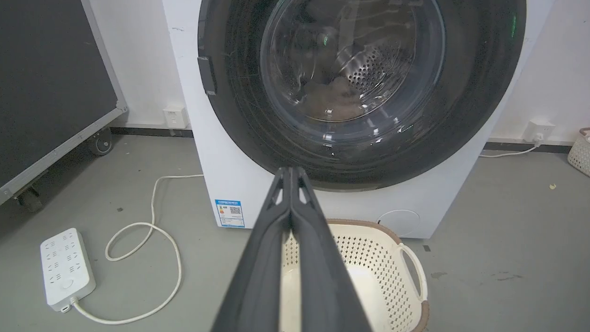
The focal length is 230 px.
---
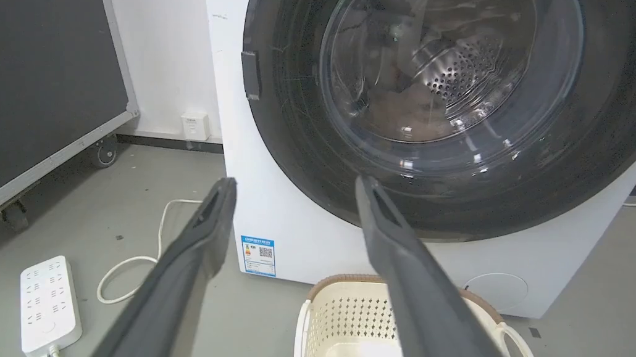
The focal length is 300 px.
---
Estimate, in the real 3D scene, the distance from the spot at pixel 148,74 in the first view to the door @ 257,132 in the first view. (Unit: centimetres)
84.4
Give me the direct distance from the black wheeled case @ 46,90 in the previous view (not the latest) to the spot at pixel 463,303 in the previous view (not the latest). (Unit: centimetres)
134.7
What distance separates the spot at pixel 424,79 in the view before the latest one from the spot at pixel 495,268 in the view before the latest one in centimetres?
57.1
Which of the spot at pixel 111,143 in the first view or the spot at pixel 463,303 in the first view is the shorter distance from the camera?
spot at pixel 463,303 in the first view
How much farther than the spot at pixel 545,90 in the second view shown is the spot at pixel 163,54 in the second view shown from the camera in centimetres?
60.2
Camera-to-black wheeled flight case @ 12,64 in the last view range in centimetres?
63.6
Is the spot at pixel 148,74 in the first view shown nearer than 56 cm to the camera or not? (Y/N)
N.
